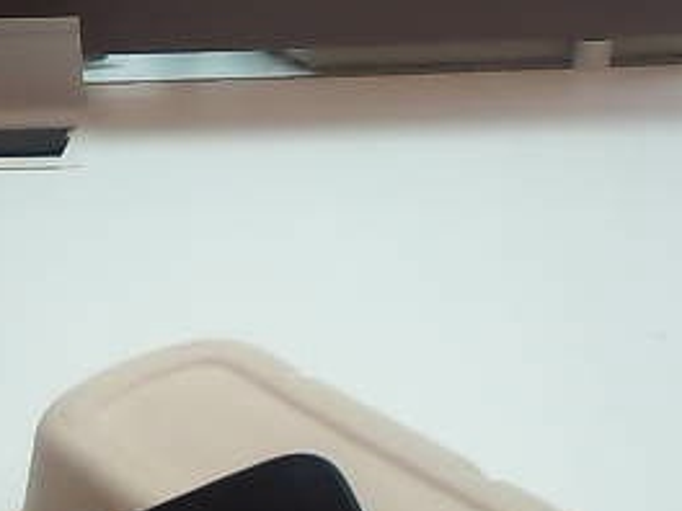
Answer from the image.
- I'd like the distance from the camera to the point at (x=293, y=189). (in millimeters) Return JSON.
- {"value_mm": 629}
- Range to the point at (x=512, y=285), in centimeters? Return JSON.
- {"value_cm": 52.3}
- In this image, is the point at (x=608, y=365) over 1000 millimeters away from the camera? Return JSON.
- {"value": false}
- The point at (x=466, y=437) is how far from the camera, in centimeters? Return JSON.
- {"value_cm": 41.4}
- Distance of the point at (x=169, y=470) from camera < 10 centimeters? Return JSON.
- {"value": false}
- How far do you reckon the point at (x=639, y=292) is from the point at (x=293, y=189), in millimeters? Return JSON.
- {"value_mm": 194}
